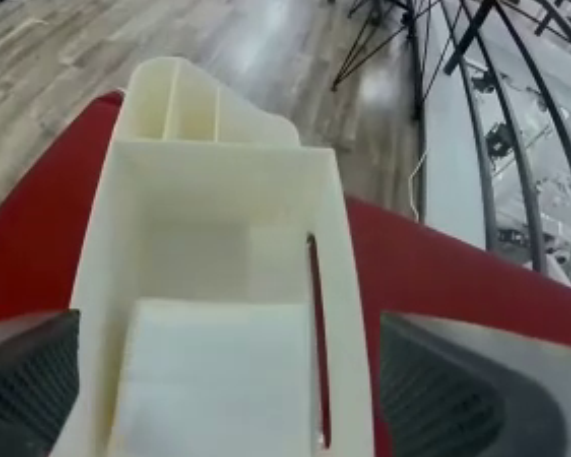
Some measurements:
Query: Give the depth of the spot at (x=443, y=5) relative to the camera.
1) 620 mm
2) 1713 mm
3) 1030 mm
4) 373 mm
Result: 2) 1713 mm
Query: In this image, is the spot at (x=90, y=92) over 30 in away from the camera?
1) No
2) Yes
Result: 2) Yes
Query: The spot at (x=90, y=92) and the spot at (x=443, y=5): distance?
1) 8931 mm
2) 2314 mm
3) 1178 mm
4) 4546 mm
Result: 2) 2314 mm
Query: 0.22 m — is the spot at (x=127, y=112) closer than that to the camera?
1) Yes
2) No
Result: 1) Yes
